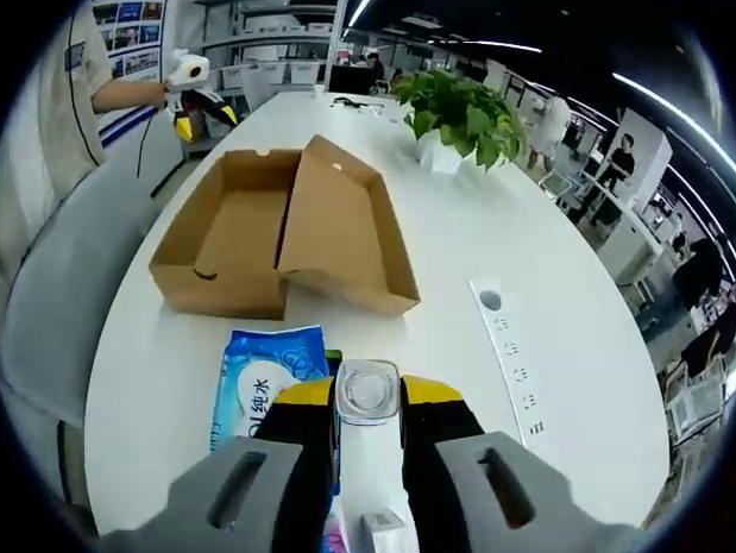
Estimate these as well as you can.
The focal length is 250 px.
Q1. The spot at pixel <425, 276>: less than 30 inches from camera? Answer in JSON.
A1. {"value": true}

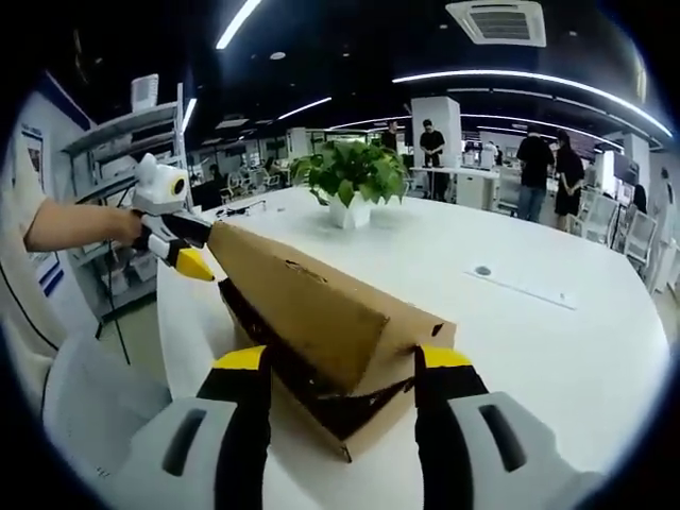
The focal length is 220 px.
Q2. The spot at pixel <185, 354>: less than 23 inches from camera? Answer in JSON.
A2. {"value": true}

